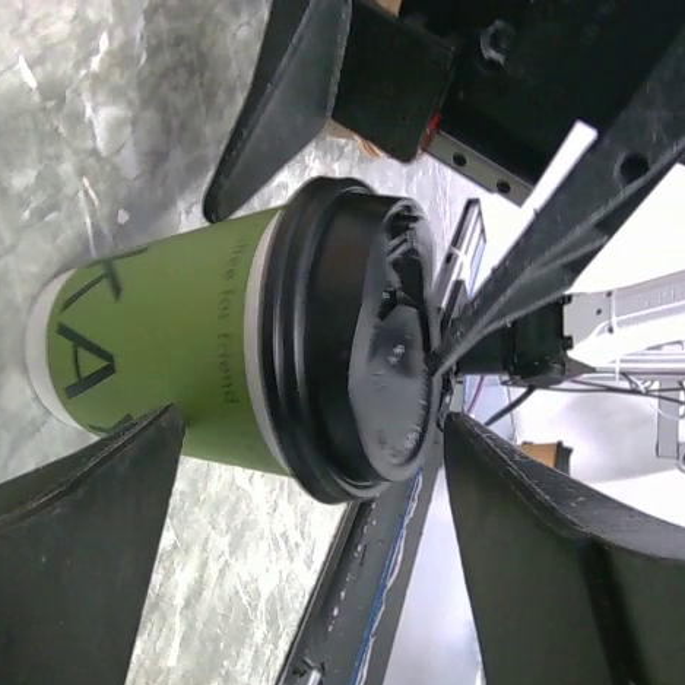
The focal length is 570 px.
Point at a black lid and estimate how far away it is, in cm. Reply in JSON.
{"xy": [349, 310], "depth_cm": 13.2}
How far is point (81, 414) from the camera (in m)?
0.180
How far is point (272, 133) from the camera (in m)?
0.193
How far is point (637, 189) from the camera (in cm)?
16.9
